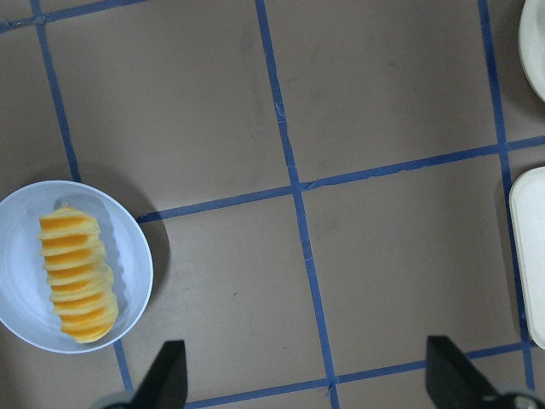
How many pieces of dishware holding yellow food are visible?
There is one piece of dishware holding yellow food.
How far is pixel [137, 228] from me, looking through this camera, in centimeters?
Around 43.7 cm
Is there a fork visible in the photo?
No, there is no fork visible in the photo.
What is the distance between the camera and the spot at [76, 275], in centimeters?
Around 42.5 cm
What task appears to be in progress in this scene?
Handling food and dishware.
